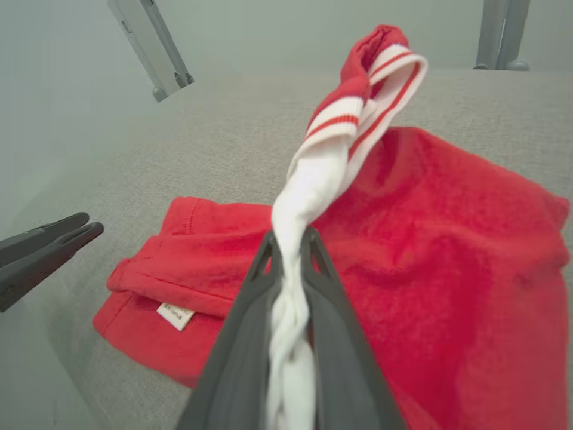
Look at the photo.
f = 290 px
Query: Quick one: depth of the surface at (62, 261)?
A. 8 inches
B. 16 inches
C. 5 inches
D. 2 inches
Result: A
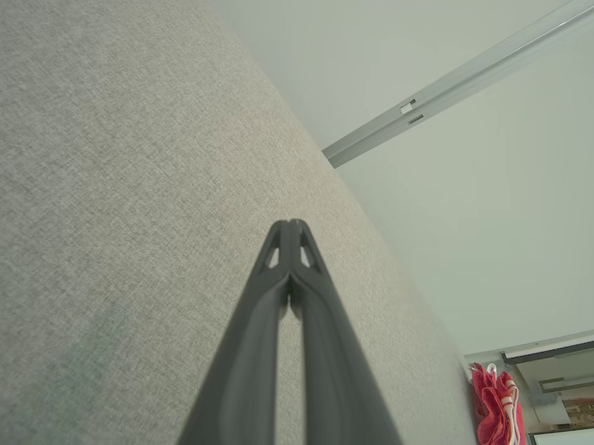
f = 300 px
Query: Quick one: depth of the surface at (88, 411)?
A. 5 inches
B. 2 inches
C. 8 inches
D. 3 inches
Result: A
